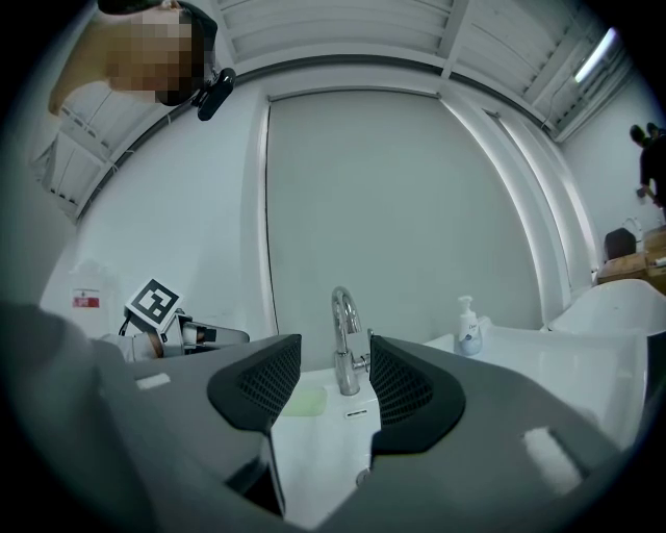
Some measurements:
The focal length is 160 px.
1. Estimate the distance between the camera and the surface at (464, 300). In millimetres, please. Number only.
341
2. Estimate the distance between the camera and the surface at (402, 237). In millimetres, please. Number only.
599
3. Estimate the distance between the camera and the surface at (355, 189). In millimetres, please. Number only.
648
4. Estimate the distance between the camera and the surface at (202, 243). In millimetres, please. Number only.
444
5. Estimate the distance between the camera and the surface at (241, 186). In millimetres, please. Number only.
486
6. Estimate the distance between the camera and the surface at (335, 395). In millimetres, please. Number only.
302
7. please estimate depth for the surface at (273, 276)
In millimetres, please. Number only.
574
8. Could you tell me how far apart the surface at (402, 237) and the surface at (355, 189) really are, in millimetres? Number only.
287
